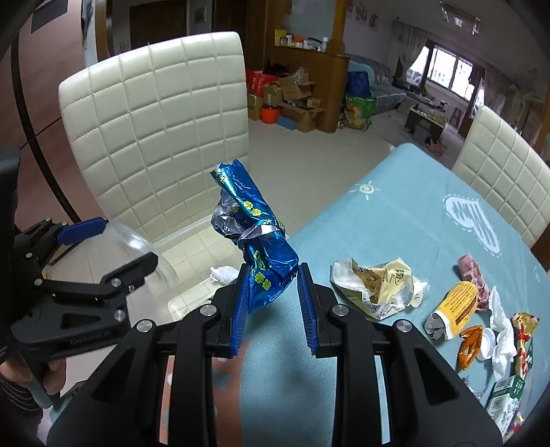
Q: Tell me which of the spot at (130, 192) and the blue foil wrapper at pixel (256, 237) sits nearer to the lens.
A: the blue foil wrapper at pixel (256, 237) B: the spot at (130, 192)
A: A
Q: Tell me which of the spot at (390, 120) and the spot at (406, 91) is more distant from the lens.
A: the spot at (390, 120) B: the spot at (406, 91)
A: B
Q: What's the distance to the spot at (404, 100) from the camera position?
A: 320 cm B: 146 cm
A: A
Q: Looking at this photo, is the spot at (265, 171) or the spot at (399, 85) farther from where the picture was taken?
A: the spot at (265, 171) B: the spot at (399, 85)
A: B
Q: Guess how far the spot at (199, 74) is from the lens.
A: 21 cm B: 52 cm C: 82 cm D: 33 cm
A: D
